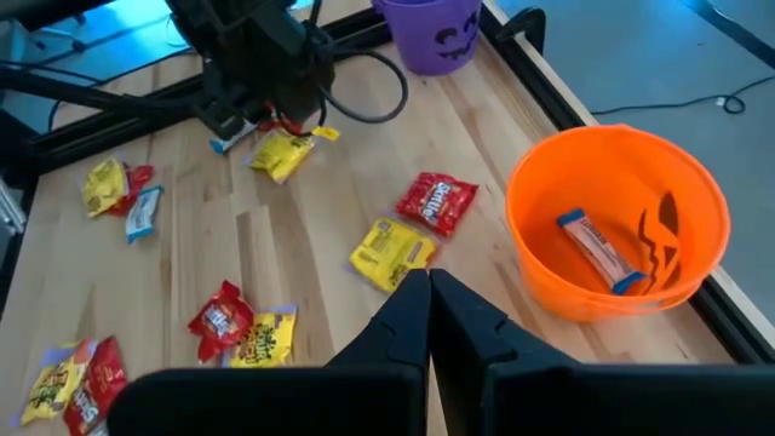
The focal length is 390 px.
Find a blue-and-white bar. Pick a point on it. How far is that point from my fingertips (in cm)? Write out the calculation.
Where the fingertips would meet: pixel (433, 285), depth ≈ 10.9 cm
Blue-and-white bar: pixel (595, 247), depth ≈ 36.0 cm
Ahead = object depth − fingertip depth = 36.0 − 10.9 = 25.1 cm
Right of the fingertips ≈ 17.4 cm
Down from the fingertips ≈ 0.8 cm
Straight-line distance = √(ahead² + right² + down²) = √(25.1² + 17.4² + 0.8²) = 30.6 cm
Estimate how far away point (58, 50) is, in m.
2.53
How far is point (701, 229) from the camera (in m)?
0.28
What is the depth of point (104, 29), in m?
2.55
